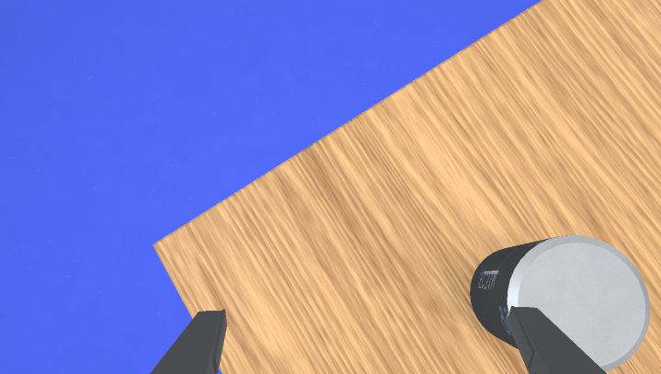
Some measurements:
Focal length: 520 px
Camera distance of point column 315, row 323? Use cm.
37.3 cm.

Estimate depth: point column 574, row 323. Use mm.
241 mm.

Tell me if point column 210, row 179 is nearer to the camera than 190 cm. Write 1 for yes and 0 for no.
1

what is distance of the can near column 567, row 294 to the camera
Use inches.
9.6 in.

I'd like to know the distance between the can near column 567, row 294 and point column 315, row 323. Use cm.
18.5 cm.

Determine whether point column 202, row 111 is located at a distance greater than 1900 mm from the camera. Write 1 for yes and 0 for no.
0

